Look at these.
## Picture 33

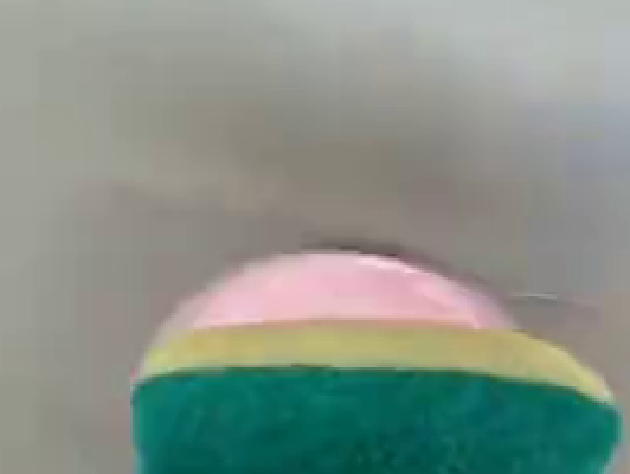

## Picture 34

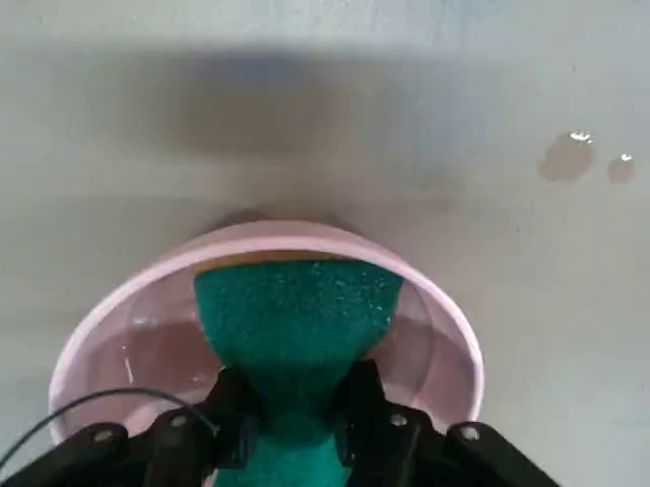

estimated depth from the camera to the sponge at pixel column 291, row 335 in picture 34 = 123 millimetres
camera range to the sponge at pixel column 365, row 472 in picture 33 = 114 millimetres
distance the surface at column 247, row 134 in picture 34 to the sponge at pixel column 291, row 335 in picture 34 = 71 millimetres
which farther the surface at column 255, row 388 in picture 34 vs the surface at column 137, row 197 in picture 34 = The surface at column 137, row 197 in picture 34
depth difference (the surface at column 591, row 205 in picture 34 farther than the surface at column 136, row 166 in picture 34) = 24 millimetres
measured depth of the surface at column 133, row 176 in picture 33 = 361 millimetres
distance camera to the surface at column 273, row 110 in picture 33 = 348 millimetres
